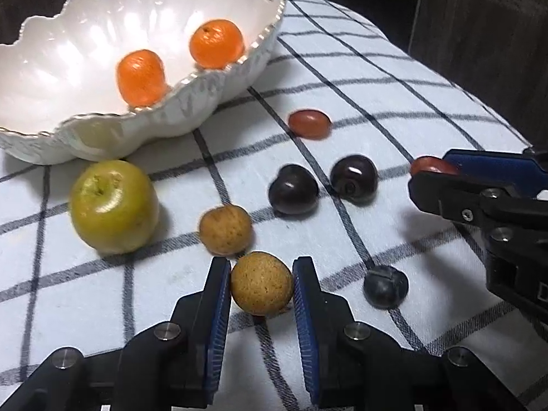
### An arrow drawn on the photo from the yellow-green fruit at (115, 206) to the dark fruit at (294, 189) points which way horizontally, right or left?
Right.

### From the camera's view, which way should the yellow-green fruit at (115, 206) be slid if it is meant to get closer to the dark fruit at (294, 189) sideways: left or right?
Right.

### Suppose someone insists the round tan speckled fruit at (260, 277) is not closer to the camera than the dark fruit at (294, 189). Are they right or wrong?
Wrong.

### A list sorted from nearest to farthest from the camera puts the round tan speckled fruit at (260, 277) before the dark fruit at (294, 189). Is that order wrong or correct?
Correct.

